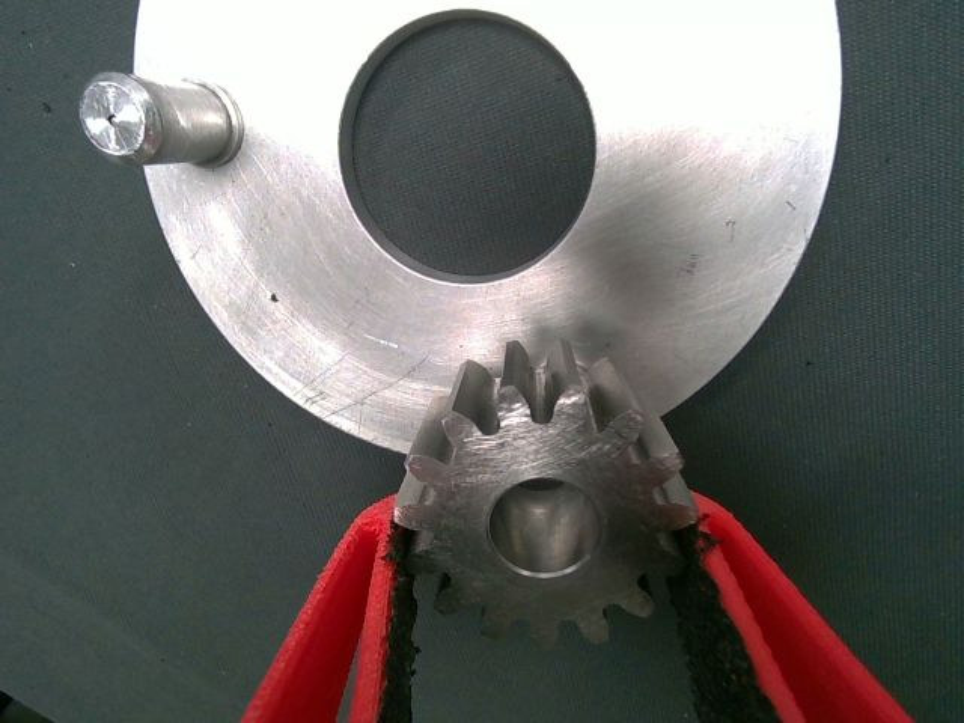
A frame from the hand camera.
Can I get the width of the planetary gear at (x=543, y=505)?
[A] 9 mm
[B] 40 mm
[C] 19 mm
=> B
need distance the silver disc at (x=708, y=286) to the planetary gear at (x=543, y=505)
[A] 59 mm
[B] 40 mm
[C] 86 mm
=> A
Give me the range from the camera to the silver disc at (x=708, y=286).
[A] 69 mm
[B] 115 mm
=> B
